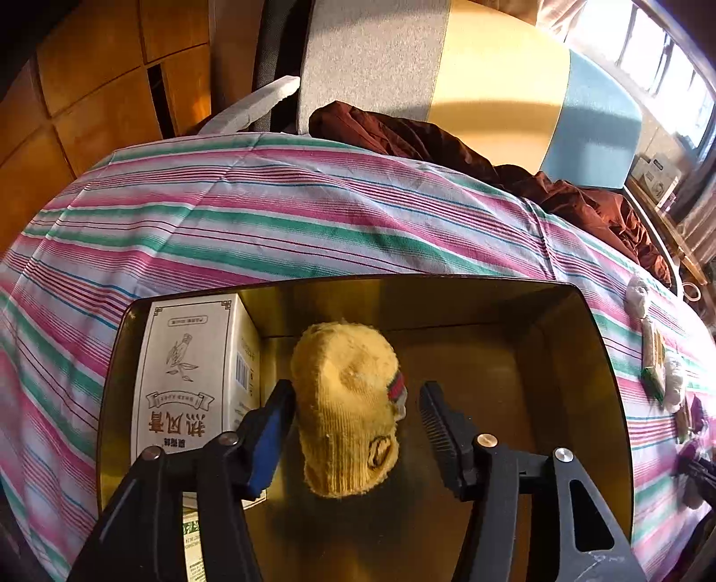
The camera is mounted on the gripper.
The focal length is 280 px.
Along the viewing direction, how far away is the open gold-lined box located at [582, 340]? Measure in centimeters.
13.2
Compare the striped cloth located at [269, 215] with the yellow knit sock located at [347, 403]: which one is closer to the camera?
yellow knit sock
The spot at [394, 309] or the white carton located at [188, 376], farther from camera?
spot at [394, 309]
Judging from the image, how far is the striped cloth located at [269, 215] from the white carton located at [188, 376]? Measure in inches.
6.5
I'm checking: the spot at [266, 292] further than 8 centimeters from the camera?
yes
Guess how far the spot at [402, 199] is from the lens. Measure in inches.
9.4
